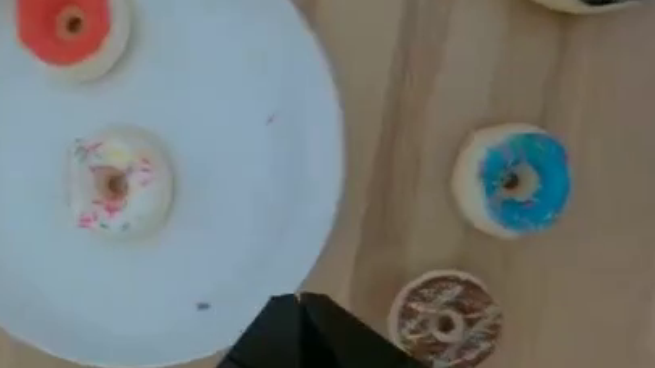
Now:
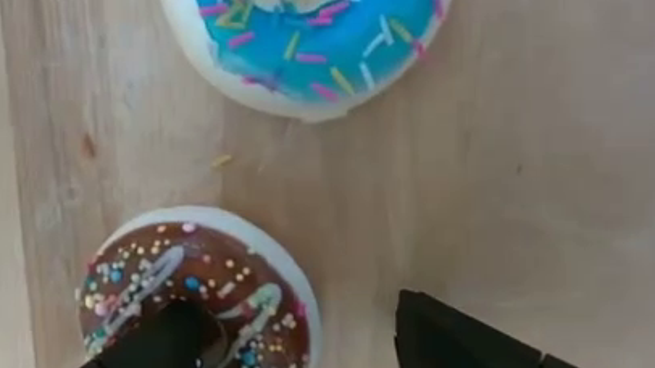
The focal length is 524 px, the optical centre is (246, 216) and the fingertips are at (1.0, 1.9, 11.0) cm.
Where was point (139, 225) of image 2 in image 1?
[438, 275]
